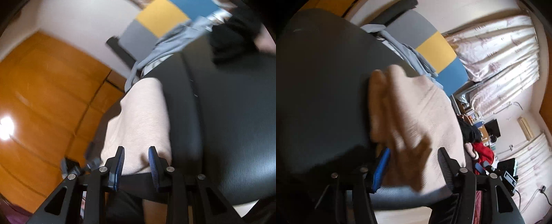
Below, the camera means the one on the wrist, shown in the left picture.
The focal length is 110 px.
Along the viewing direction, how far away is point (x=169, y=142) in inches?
approximately 6.4 inches
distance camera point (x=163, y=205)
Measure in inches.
approximately 4.8 inches
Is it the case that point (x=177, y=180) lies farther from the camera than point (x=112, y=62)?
nope
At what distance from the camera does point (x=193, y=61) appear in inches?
approximately 7.5 inches
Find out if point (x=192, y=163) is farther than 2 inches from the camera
yep
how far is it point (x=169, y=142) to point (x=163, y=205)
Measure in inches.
approximately 4.2 inches
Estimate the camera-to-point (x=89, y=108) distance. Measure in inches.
approximately 44.5 inches
